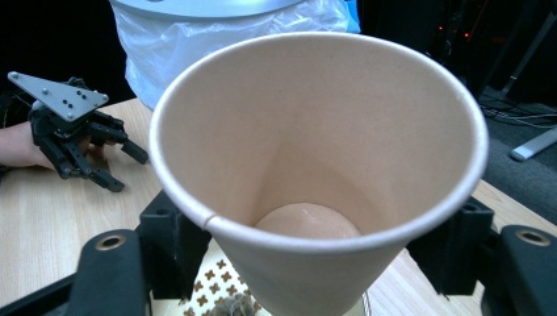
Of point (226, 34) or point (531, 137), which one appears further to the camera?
point (531, 137)

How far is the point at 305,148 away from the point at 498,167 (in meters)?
1.553

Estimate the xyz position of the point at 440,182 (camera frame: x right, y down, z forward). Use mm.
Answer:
(40, 6, 70)

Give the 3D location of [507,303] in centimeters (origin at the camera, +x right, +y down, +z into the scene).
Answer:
(4.9, 3.1, 6.0)

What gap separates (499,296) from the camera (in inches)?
2.46

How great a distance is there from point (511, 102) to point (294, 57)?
212.4 cm

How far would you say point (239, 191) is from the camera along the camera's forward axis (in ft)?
0.390

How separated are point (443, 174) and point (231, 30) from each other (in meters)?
0.188

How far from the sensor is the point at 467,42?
168.9 centimetres

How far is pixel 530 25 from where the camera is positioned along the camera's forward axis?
1476 mm

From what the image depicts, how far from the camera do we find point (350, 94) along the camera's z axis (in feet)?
0.317

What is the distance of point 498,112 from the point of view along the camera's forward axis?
160.9 centimetres

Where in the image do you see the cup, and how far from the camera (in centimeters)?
(315,158), 13.3 centimeters

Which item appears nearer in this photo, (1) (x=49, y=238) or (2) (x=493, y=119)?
(1) (x=49, y=238)

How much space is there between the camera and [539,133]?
149.0 centimetres

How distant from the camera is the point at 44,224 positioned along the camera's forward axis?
359 mm

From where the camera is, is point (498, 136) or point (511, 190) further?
point (498, 136)

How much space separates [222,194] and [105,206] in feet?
1.168
